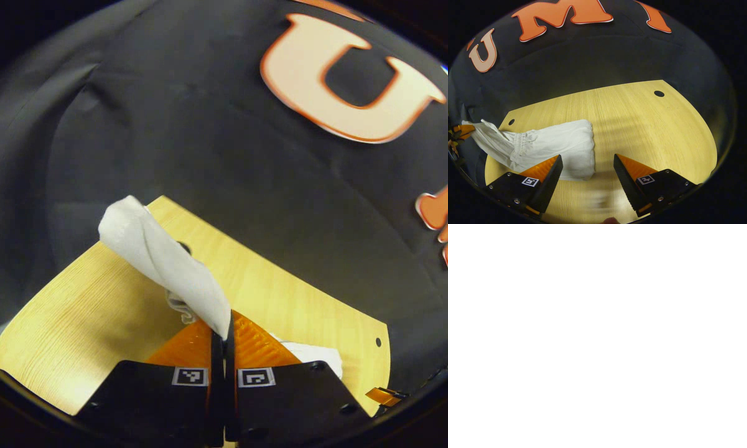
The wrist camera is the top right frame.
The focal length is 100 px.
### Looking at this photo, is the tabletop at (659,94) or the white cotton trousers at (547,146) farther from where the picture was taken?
Probably the tabletop.

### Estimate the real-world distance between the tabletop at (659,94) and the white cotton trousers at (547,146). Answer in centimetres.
About 53.6 cm apart.

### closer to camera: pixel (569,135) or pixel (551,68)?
Pixel (569,135) is closer.

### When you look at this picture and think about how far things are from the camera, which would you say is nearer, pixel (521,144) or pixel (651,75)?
Pixel (521,144), by the look of it.

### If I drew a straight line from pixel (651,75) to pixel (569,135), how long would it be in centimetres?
Close to 53.0 cm.

